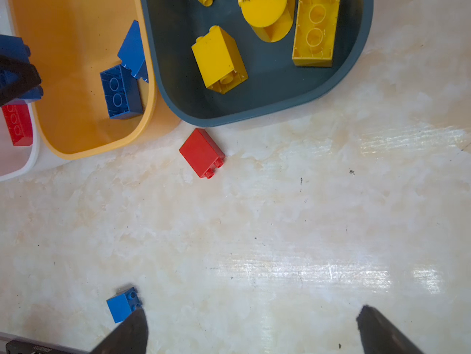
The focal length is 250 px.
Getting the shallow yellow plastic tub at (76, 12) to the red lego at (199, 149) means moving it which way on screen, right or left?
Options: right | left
right
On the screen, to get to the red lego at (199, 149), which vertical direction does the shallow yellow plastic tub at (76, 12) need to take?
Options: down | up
down
